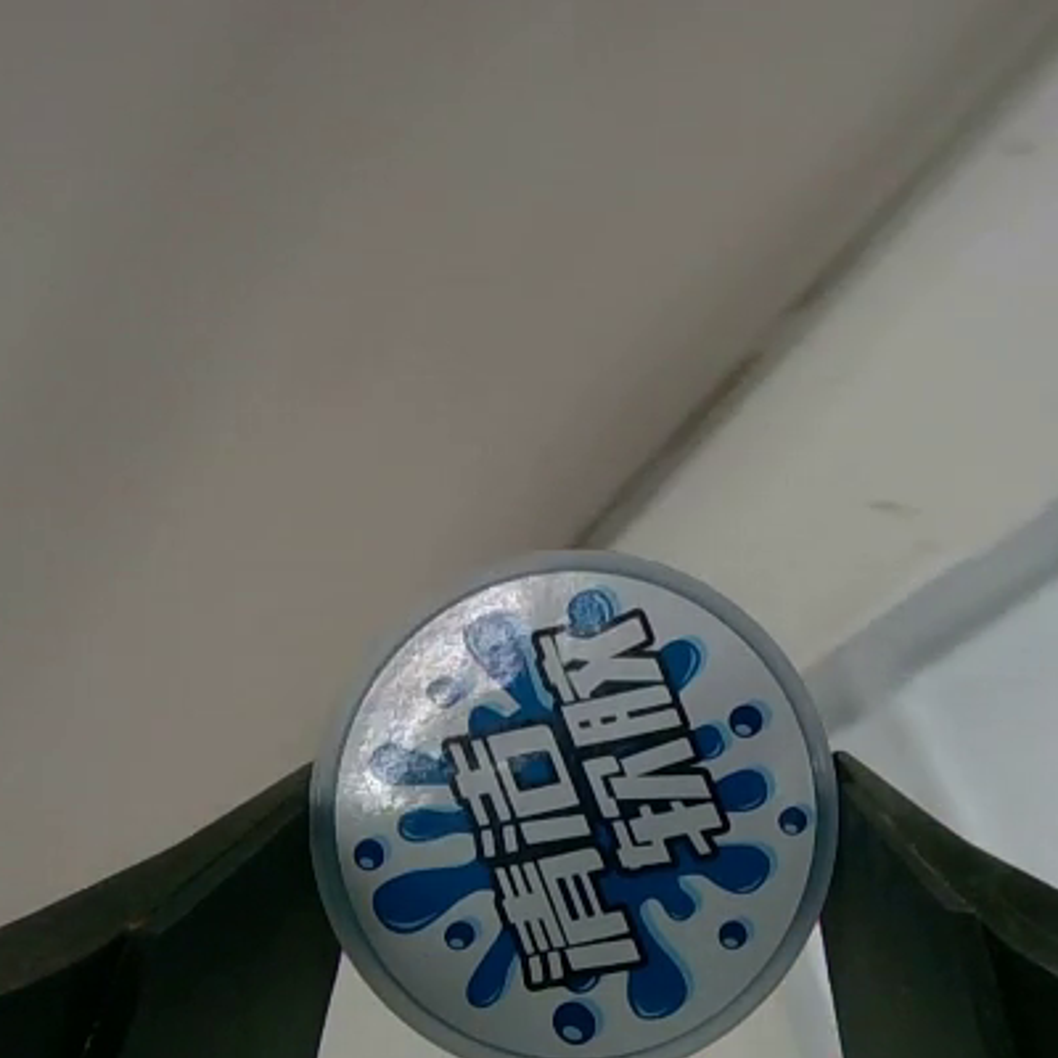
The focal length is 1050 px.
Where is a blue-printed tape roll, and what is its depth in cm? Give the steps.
Position in the image: (572, 792)
Edges: (394, 1007), (766, 635)
Size in the image = sqrt((766 - 394)**2 + (1007 - 635)**2) = 526 px
Actual size ~ 6.1 cm
Depth = focal length * actual size / size in the image = 1050 * 6.1 / 526 = 12.2 cm
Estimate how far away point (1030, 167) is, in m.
0.46
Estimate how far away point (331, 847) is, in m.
0.12
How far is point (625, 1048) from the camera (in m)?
0.12
